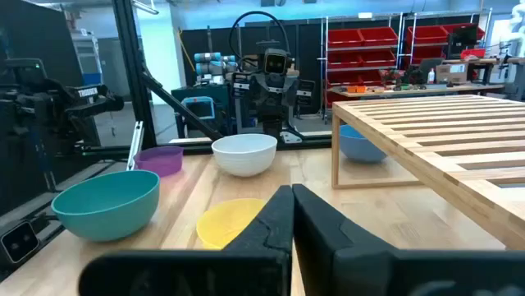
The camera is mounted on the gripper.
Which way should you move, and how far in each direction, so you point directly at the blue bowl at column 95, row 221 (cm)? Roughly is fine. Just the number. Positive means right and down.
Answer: [-23, 15]
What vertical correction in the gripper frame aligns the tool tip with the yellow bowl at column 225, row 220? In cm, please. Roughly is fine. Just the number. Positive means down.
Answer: 18
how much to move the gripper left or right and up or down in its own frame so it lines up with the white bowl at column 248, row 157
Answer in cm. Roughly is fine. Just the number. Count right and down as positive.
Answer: [-4, 16]
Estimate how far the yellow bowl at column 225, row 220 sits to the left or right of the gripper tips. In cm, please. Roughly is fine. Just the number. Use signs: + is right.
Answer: -7
